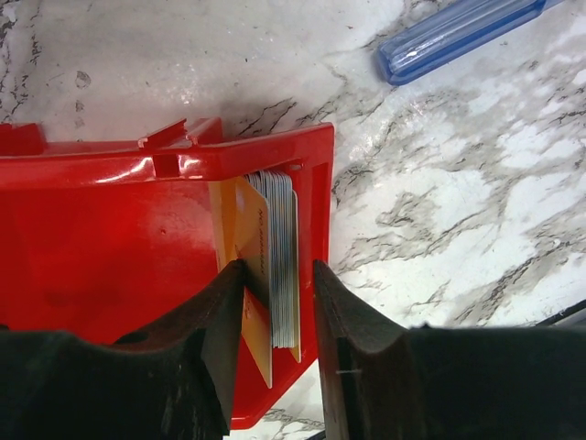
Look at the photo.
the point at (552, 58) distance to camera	17.1 centimeters
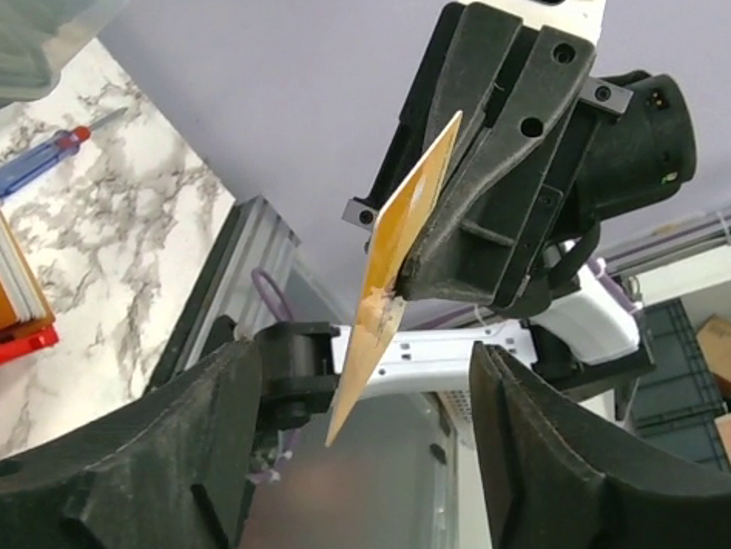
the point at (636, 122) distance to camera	28.1 centimeters
